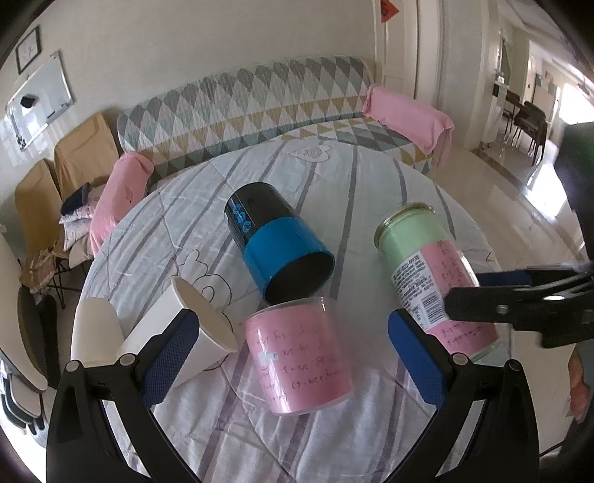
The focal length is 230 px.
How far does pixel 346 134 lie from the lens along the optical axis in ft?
3.663

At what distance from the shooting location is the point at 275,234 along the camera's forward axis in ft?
0.565

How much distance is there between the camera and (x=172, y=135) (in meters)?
0.983

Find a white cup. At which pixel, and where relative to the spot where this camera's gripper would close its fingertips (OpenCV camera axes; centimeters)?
(159, 313), offset (-8.9, 1.1, 0.1)

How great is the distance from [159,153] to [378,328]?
1264 millimetres

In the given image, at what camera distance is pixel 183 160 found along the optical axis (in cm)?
107.8

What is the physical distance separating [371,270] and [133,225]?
0.334m

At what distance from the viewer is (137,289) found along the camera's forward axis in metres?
0.218

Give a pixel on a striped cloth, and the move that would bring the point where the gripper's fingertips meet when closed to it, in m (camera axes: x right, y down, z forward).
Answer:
[297,178], offset (0.008, -0.127, 0.179)

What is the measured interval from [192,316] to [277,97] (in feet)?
4.243

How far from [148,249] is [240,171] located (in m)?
0.181

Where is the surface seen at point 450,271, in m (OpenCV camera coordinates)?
(0.109, 0.019, 0.129)

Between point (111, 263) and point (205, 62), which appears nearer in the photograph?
point (111, 263)

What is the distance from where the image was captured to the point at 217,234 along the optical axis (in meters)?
0.259

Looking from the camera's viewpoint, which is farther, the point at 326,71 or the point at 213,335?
the point at 326,71

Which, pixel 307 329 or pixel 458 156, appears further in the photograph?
pixel 458 156

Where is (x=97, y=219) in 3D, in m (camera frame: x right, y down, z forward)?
(-0.691, -0.091, 0.589)

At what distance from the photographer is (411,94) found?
1906 millimetres

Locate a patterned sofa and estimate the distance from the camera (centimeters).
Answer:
[260, 107], 107.8 centimeters

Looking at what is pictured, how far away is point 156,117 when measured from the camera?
0.905 metres
